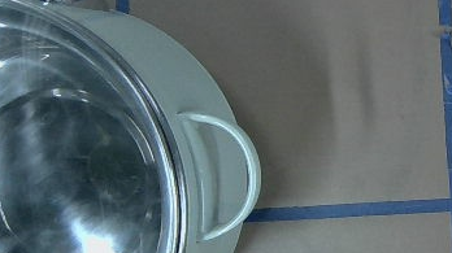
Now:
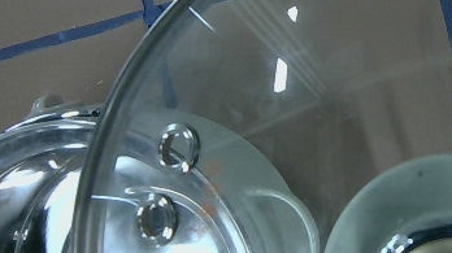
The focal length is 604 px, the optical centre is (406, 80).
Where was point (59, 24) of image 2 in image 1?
out of view
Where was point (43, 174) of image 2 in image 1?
out of view
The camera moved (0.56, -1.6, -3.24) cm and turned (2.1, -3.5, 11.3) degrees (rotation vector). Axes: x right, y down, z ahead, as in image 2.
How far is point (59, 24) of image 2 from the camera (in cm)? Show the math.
Match in image 1: out of view, so can't triangulate
Estimated depth: about 50.5 cm
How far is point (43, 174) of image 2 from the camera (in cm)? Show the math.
Match in image 1: out of view, so can't triangulate
Estimated depth: about 42.1 cm
